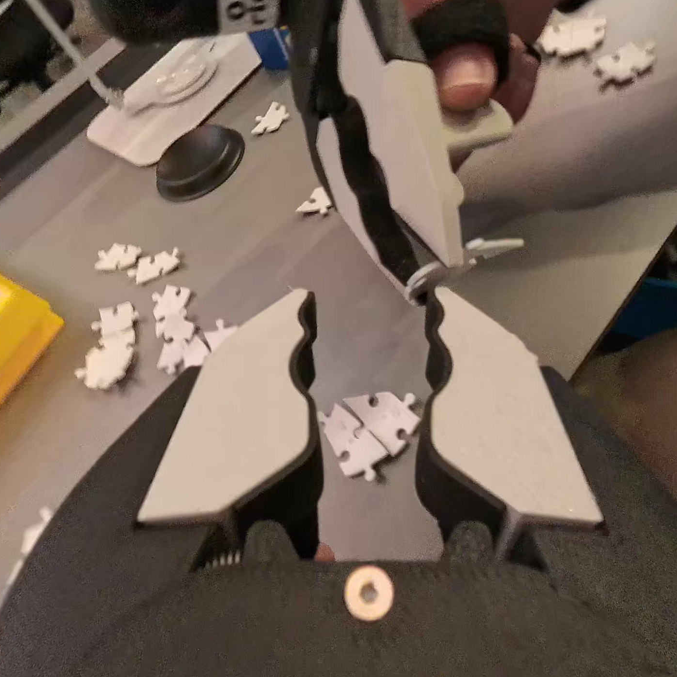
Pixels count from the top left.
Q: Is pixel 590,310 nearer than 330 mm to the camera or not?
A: Yes
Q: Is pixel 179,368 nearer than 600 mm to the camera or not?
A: Yes
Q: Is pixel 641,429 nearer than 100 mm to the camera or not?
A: No
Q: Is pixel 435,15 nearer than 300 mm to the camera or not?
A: Yes
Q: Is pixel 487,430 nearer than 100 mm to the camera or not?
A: Yes
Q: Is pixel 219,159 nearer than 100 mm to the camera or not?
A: No
